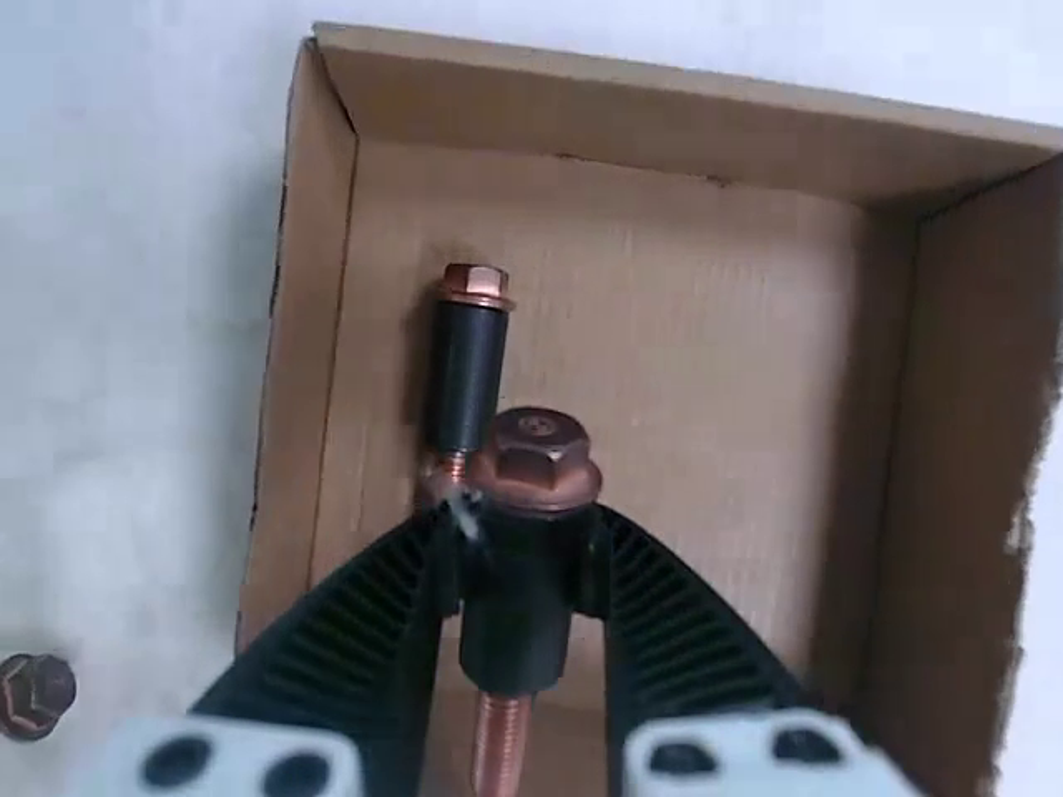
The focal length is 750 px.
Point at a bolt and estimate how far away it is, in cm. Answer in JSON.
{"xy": [39, 688], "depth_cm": 17.6}
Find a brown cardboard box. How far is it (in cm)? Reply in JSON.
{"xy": [788, 294], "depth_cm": 19.0}
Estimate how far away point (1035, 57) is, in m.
0.194
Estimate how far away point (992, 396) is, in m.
0.158
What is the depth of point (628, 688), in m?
0.087
